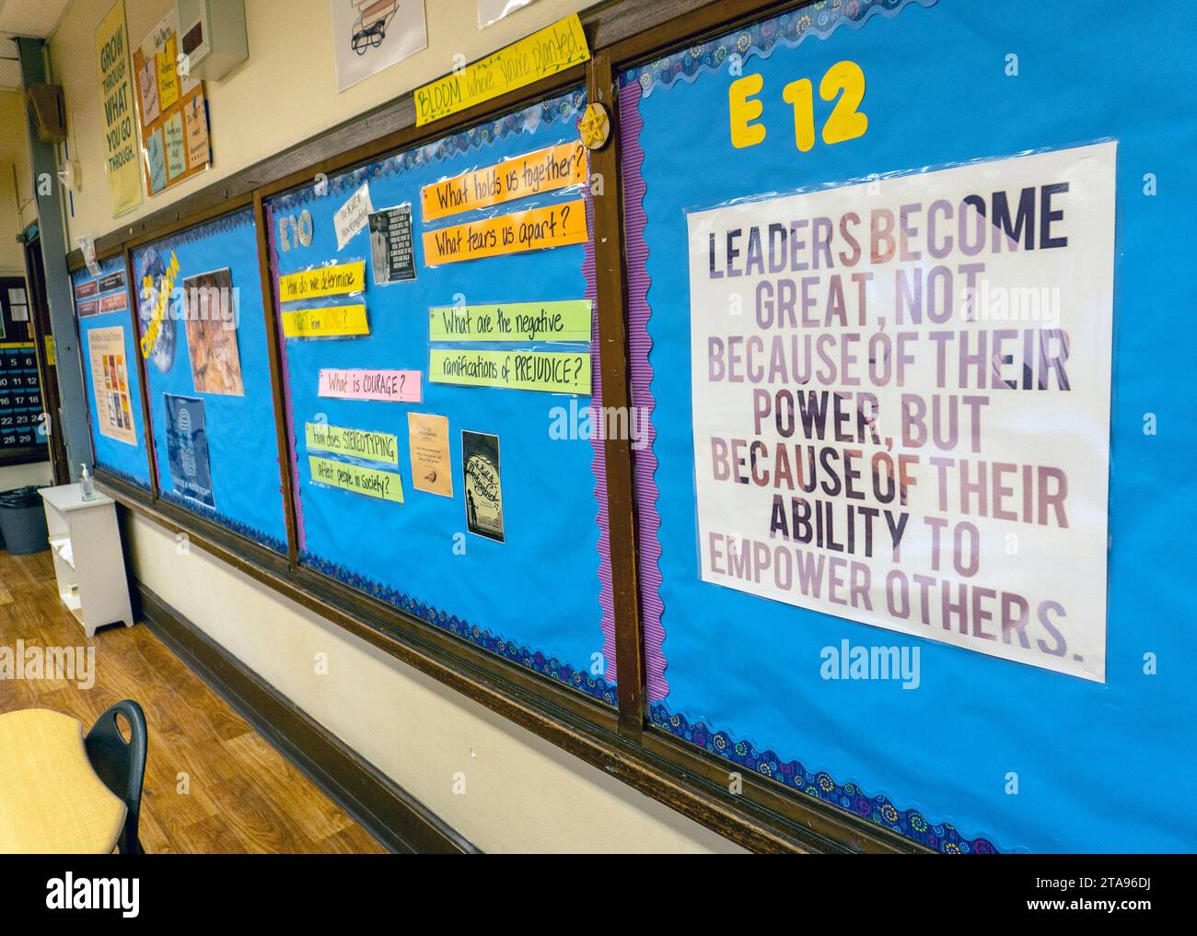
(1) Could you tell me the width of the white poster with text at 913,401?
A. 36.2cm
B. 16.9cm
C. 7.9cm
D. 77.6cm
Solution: D. 77.6cm
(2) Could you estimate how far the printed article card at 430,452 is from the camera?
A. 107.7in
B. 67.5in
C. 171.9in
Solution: A. 107.7in
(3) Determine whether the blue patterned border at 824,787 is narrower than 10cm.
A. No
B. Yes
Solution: B. Yes
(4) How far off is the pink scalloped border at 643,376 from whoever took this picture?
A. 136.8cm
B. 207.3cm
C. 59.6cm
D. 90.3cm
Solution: B. 207.3cm
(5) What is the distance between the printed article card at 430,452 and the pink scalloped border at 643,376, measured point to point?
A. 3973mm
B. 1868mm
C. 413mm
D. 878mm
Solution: D. 878mm
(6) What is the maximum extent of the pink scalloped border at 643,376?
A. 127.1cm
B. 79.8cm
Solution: A. 127.1cm
